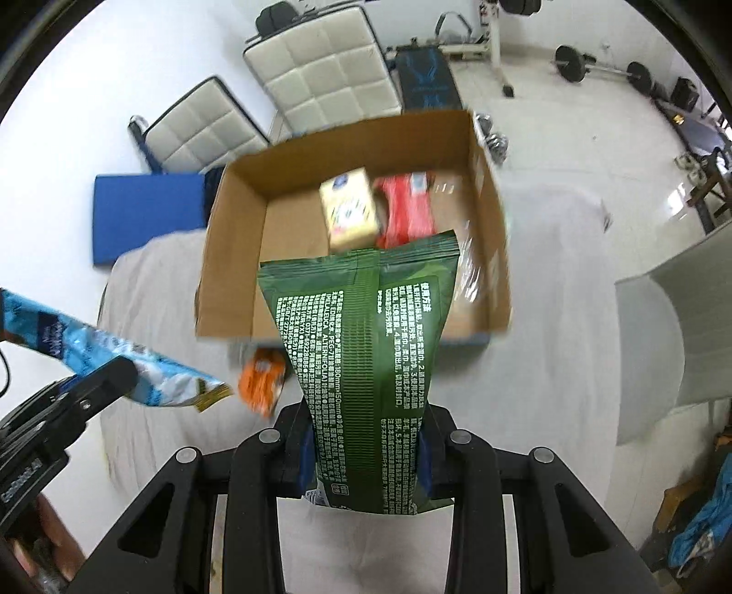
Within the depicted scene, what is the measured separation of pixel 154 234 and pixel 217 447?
72.5cm

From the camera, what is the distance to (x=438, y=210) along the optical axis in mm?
348

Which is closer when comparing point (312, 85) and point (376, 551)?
point (376, 551)

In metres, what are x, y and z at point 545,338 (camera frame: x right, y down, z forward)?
(0.223, 0.033, 0.287)

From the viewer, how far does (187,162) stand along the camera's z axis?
840 mm

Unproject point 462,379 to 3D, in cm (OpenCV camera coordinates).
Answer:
(11.9, 8.0, 30.9)

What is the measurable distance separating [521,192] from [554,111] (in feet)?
5.08

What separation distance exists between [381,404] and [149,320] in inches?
23.85

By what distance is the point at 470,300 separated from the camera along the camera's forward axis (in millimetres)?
319

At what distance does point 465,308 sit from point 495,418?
0.14 meters

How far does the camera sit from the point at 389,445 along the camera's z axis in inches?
3.35

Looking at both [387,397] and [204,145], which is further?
[204,145]

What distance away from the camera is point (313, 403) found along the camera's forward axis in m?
0.09

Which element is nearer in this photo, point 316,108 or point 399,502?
point 399,502

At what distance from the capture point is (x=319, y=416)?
0.290ft

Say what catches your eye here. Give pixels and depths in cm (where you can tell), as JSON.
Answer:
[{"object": "green packet", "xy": [366, 347]}, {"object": "orange pack", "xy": [260, 379], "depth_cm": 36.3}, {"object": "box", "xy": [228, 255], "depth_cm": 36.7}, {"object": "yellow pack", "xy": [349, 210], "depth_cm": 34.1}, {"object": "grey chair", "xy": [663, 333]}, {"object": "red pack", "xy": [406, 214], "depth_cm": 32.7}]

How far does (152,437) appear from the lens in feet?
1.41

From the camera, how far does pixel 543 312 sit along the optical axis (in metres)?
0.29
